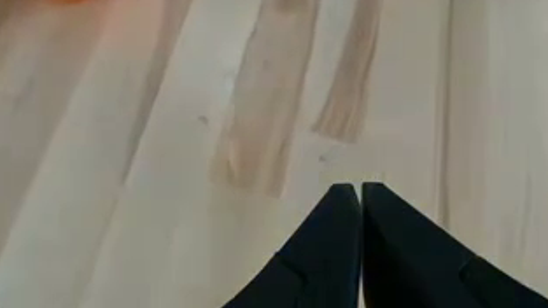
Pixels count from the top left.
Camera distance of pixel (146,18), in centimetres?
37.9 cm

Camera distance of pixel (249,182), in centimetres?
33.8 cm

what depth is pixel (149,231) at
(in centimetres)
31.7 cm

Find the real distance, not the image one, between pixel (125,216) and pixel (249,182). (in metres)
0.071 m

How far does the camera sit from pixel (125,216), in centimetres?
31.9 cm

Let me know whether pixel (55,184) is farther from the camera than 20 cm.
Yep

